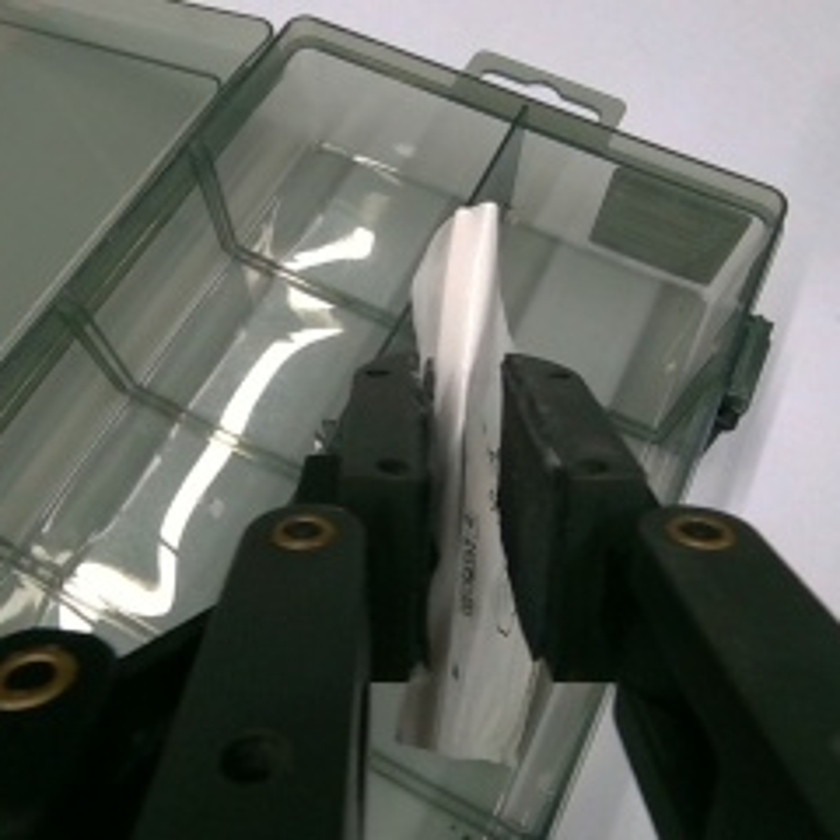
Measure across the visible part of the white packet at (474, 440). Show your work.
Actual size: about 8.7 cm
Edges: (465, 756), (482, 207)
Size in pixels = sqrt((482 - 465)^2 + (756 - 207)^2) = 549 px
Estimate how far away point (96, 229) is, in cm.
20.7
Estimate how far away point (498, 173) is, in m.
0.183
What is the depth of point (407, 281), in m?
0.207
